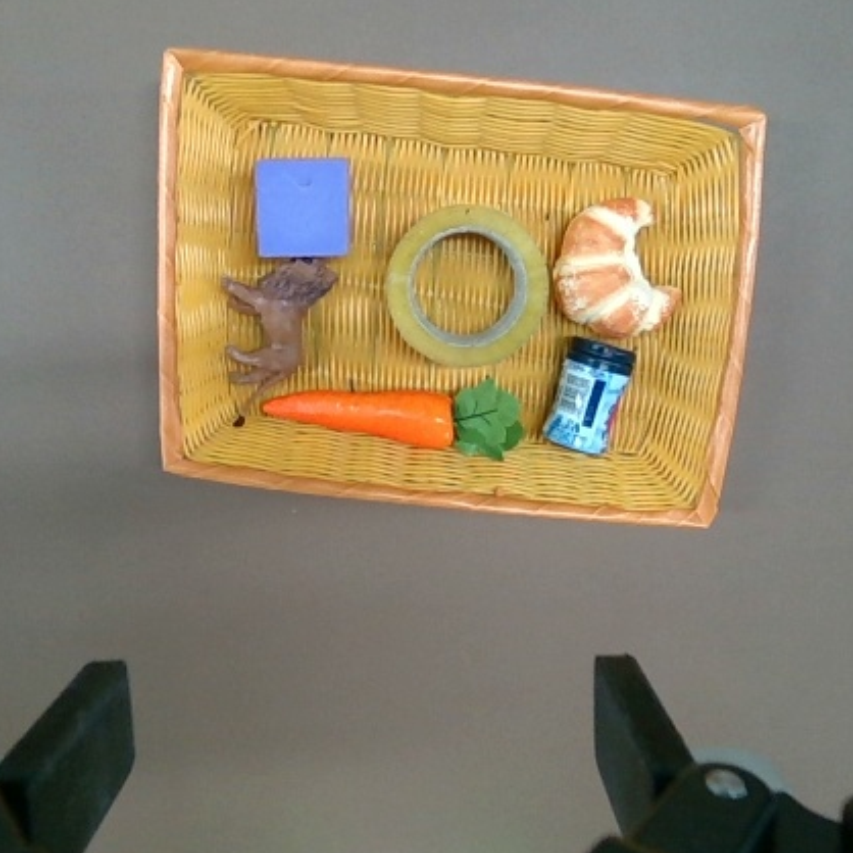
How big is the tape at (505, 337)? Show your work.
Real size ~ 10.9 cm
Edges: (386, 286), (547, 286)
Size in the image = 547 - 386 = 161 px
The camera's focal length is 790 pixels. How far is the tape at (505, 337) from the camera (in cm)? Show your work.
Depth = focal length * real size / size in the image = 790 * 10.9 / 161 = 53.5 cm
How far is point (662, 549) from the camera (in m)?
0.62
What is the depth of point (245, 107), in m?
0.54
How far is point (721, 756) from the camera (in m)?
0.64
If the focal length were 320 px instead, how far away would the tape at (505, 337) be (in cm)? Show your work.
Depth = focal length * real size / size in the image = 320 * 10.9 / 161 = 21.7 cm
